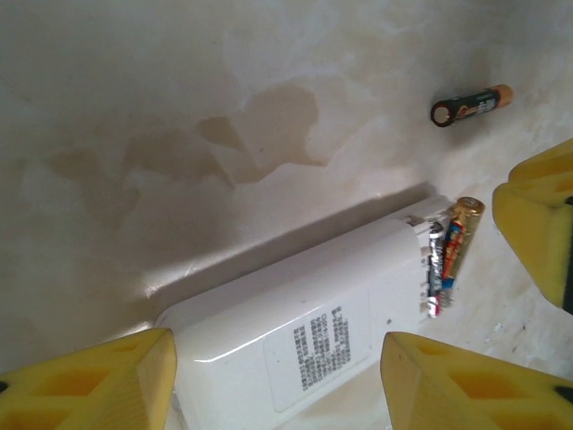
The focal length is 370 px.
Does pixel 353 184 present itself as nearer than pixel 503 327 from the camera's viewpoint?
Yes

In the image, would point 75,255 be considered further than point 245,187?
No

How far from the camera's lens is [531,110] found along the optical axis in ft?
0.63

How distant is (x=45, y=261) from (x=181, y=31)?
0.06 m

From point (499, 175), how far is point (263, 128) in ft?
0.47

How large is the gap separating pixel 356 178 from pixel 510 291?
16.4 cm

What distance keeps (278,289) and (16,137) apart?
0.08 metres

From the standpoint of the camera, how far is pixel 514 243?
124mm

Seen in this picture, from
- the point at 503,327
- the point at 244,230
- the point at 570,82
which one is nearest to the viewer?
the point at 244,230

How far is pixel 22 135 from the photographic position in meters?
0.08

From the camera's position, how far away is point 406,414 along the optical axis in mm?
78

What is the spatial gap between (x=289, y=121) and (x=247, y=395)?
3.24 inches

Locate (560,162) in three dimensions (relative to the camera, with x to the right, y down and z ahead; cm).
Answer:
(9.6, -1.9, 12.9)

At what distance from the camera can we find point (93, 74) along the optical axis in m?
0.08

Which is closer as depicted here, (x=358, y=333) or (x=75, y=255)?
(x=75, y=255)

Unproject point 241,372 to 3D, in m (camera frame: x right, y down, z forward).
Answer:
(-0.013, 0.045, 0.103)

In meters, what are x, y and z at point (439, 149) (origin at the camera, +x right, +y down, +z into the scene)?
(0.065, -0.028, 0.157)

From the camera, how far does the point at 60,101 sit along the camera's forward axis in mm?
78

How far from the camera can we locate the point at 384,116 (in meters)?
0.13

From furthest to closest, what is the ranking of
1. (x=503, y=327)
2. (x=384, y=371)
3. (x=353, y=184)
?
(x=503, y=327)
(x=353, y=184)
(x=384, y=371)

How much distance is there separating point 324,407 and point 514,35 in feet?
0.61

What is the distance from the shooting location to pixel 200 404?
100 millimetres

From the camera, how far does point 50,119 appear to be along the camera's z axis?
0.08m
